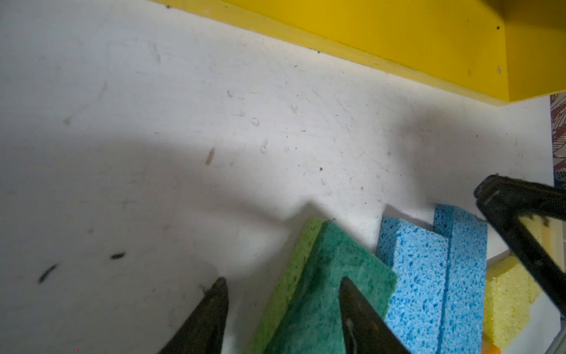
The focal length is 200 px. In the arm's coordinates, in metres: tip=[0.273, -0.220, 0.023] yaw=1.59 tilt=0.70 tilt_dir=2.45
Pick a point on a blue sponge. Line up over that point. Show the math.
Blue sponge: at (411, 248)
Going straight down, the gripper lands at: (264, 272)
Error right in the image ≈ 0.118 m
Error up in the image ≈ -0.001 m
Image right, in the arm's axes = (cos(yaw), sin(yaw)) = (cos(1.59), sin(1.59)) = (-0.019, 1.000)
Image up, in the arm's axes = (-sin(yaw), cos(yaw)) = (-1.000, -0.019)
Move = error right × image right + error up × image up = 0.118 × (-0.019, 1.000) + (-0.001) × (-1.000, -0.019) = (-0.001, 0.118) m
Target = tip + move = (0.273, -0.220) + (-0.001, 0.118) = (0.272, -0.102) m
Distance to move = √((-0.001)² + 0.118²) = 0.118 m
Already lined up (within 0.02 m)? 0.118 ≥ 0.02, so no
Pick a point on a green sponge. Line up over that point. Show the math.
Green sponge: at (309, 331)
Going straight down, the gripper lands at: (264, 272)
Error right in the image ≈ 0.019 m
Error up in the image ≈ -0.025 m
Image right, in the arm's axes = (cos(yaw), sin(yaw)) = (cos(1.59), sin(1.59)) = (-0.019, 1.000)
Image up, in the arm's axes = (-sin(yaw), cos(yaw)) = (-1.000, -0.019)
Move = error right × image right + error up × image up = 0.019 × (-0.019, 1.000) + (-0.025) × (-1.000, -0.019) = (0.025, 0.019) m
Target = tip + move = (0.273, -0.220) + (0.025, 0.019) = (0.298, -0.201) m
Distance to move = √(0.025² + 0.019²) = 0.031 m
Already lined up (within 0.02 m)? 0.031 ≥ 0.02, so no
